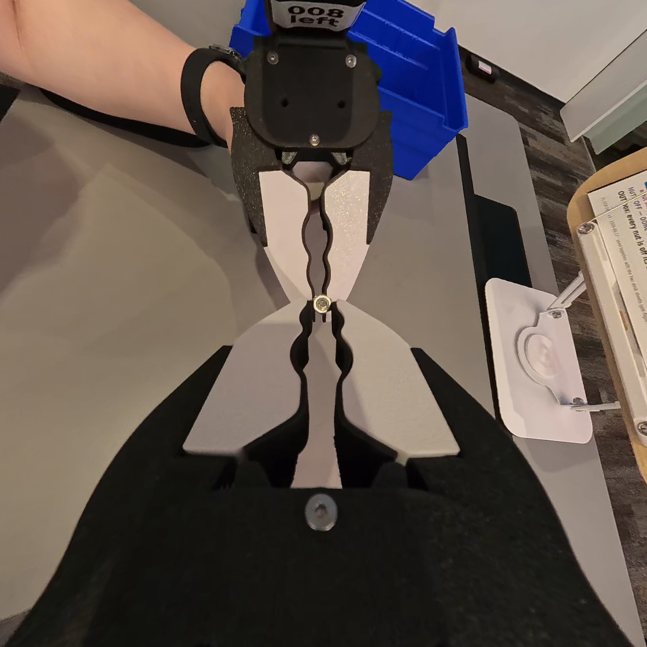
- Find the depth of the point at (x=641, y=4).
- Approx. 192.6 centimeters.
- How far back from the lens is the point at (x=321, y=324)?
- Approx. 30.7 centimeters.
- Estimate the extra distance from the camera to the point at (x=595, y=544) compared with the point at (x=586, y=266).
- Approx. 5.3 centimeters.
